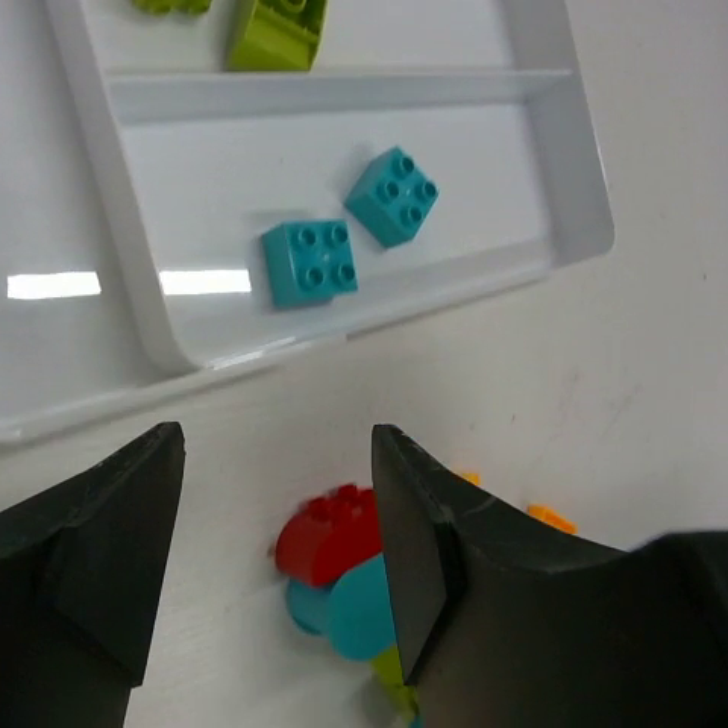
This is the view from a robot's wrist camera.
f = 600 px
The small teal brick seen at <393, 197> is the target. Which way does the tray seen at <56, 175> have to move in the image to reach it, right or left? Right.
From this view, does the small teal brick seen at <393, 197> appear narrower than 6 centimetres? Yep.
